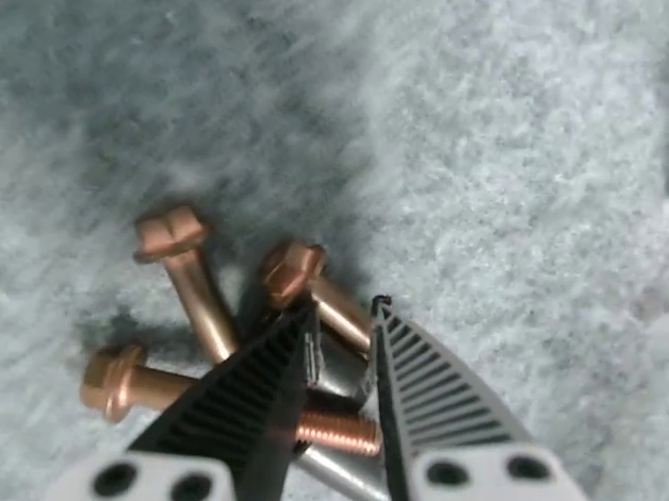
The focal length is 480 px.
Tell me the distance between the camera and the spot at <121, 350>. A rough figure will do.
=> ~0.12 metres
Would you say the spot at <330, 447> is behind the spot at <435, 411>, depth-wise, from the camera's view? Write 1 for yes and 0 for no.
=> 1
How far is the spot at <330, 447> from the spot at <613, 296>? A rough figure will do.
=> ~0.10 metres
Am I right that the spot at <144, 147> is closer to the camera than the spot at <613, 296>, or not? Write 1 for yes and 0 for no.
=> 1
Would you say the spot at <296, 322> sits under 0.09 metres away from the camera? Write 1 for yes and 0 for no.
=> 0
